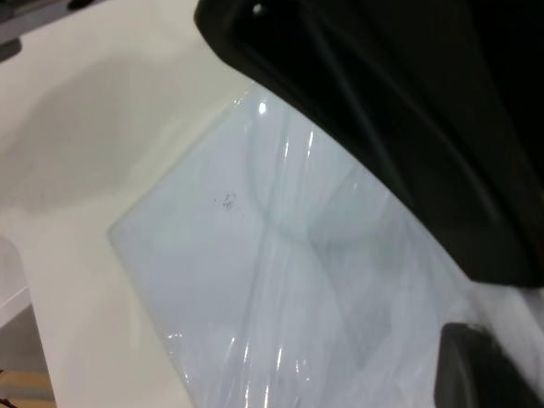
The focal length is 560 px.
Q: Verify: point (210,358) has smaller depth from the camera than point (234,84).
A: Yes.
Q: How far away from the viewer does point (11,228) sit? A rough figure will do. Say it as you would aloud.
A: Forty-four centimetres.
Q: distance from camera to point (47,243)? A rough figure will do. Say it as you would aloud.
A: Forty-one centimetres.
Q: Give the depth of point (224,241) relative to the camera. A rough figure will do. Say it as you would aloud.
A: Thirty-four centimetres.
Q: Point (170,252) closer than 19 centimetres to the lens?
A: No.
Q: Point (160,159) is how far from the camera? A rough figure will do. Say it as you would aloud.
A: Thirty-eight centimetres.
